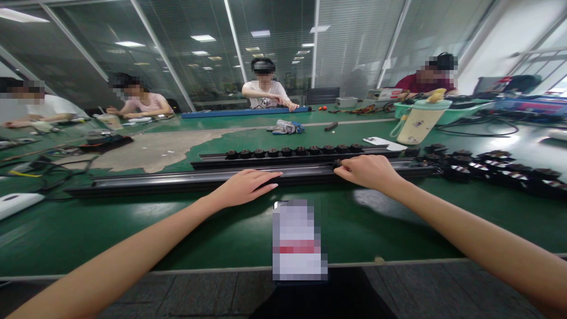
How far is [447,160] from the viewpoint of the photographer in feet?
1.322

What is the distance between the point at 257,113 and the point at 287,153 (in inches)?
39.25

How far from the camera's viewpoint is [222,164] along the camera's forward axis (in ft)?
1.421

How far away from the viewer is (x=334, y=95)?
2055mm

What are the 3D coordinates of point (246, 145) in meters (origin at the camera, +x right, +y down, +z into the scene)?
(-0.163, -0.084, 0.632)

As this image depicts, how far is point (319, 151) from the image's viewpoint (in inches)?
17.26

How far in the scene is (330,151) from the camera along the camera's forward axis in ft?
1.424

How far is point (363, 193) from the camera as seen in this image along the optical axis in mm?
324

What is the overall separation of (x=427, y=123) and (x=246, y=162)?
1.975 ft

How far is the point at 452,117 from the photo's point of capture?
0.692m

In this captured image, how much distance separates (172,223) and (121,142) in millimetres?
829

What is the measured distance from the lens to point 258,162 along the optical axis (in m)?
0.428

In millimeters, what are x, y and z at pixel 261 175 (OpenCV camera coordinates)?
(-46, 46, 301)

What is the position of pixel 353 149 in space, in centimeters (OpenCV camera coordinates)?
(21.8, -4.0, 44.0)

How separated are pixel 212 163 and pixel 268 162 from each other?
0.559 ft

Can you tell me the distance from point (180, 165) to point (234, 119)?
3.307 feet

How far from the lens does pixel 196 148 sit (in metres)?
0.626
